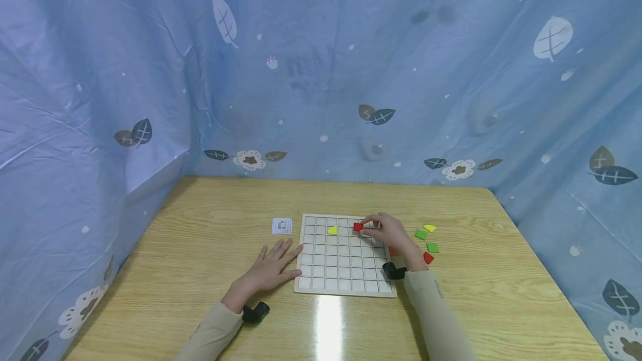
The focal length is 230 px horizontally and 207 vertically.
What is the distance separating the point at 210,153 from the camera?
2.139 feet

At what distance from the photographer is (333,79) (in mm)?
487

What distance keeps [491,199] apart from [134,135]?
96.4cm

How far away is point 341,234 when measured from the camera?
606 mm

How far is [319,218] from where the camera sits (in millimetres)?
641

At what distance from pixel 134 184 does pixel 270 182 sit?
33.8 cm

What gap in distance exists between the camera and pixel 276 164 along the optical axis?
693 millimetres

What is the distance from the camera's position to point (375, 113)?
21.92 inches

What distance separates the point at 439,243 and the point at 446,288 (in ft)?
0.388

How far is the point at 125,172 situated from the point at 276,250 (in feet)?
1.199

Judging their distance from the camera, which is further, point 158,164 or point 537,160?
point 537,160

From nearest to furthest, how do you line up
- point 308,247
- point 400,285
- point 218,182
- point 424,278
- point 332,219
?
point 424,278, point 400,285, point 308,247, point 332,219, point 218,182

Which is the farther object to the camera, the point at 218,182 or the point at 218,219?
the point at 218,182

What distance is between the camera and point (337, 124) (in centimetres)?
57.9

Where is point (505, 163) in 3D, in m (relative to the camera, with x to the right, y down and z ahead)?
(0.537, -0.055, 0.677)

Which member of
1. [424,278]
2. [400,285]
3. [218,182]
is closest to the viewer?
[424,278]

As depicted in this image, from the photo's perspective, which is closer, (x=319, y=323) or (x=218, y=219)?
(x=319, y=323)

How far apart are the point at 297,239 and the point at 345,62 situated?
454 millimetres

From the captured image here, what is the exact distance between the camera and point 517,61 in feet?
1.531

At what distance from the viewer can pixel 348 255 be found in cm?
56.5

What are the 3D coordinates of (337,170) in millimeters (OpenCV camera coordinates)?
(53, -36, 707)

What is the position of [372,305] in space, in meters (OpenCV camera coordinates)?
(0.110, 0.288, 0.488)

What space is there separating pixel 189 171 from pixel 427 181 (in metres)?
0.749
